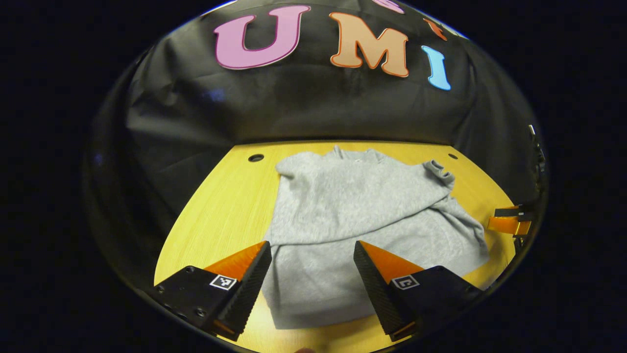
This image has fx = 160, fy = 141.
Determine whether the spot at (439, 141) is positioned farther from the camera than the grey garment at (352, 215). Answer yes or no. Yes.
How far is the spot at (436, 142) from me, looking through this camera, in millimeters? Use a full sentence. From the lens, the spot at (436, 142) is about 569 millimeters away.
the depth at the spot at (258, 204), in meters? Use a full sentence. Looking through the camera, the spot at (258, 204) is about 0.302 meters away.
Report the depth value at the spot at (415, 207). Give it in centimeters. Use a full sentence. The range from the camera to the spot at (415, 207) is 24.1 centimeters.
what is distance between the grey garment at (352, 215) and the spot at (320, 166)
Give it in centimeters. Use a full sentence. The actual distance between the grey garment at (352, 215) and the spot at (320, 166) is close to 12.1 centimeters.
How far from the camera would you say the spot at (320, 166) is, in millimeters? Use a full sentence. The spot at (320, 166) sits 297 millimeters from the camera.
